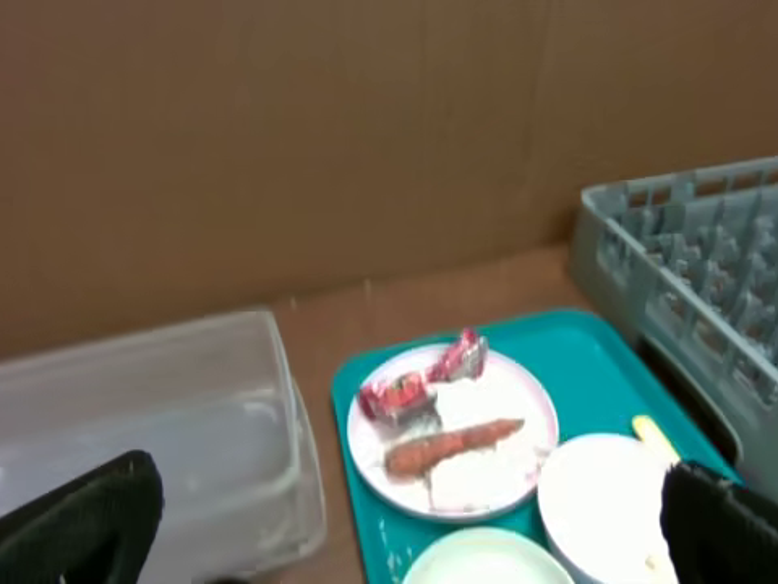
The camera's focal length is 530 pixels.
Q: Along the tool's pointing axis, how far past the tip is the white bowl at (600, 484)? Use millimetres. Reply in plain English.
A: Measured along the approach axis, the fingertips are short of the white bowl at (600, 484) by 235 millimetres.
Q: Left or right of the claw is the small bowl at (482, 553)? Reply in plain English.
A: To bring the tool in line with the small bowl at (482, 553), nudge it right.
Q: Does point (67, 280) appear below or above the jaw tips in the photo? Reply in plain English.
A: Point (67, 280) appears above the jaw tips in the photo.
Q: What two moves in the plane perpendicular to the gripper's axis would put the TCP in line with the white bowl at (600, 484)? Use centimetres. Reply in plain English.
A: In gripper coordinates, pointing the fingers straight at the white bowl at (600, 484) calls for a shift of 14.8 centimetres to the right and 24.4 centimetres down.
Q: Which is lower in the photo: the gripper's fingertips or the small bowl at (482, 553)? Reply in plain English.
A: The small bowl at (482, 553) is lower in the photo.
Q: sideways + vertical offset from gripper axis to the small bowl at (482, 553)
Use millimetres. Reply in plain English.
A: To center the small bowl at (482, 553) on the tool axis, the gripper moves 48 millimetres to the right and 245 millimetres down.
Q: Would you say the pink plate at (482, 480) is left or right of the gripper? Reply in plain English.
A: To reach the pink plate at (482, 480), the hand has to go right.
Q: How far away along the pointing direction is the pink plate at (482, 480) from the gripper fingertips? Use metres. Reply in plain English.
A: Measured along the approach axis, the fingertips are short of the pink plate at (482, 480) by 0.246 metres.
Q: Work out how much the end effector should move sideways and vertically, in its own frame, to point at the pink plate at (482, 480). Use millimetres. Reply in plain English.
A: The sideways and vertical offset from the gripper's axis to the pink plate at (482, 480) is 56 millimetres to the right and 252 millimetres down.
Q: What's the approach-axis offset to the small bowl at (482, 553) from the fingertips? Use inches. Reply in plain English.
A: Ignoring sideways offset, the small bowl at (482, 553) is ahead of the fingertips along the gripper's axis by 6.8 inches.
